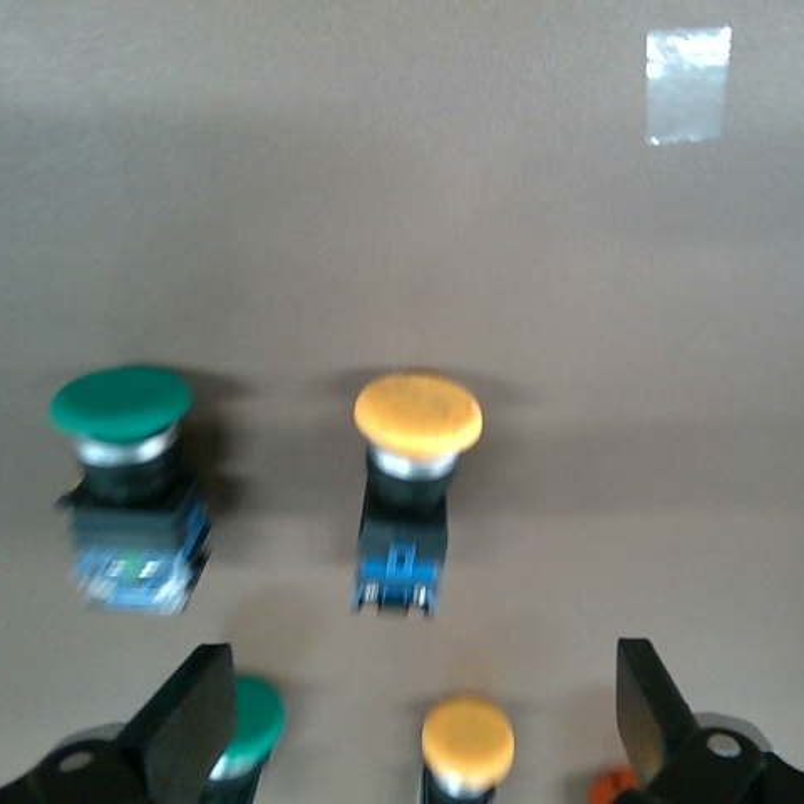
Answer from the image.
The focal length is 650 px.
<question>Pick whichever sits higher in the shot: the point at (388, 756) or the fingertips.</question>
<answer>The fingertips are higher in the shot.</answer>
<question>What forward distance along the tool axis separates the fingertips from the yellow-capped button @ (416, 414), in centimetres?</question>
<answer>Roughly 3.9 centimetres.</answer>
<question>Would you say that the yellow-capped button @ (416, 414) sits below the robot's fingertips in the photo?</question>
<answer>No.</answer>
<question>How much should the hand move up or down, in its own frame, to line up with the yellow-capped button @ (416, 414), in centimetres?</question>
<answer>Move 5.7 centimetres up.</answer>
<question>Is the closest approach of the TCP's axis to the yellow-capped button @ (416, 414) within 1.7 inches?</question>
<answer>No</answer>
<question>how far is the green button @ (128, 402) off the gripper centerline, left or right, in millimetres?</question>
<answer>Close to 95 millimetres left.</answer>
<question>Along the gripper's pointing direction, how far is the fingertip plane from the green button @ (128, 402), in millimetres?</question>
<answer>I'd say 40 millimetres.</answer>
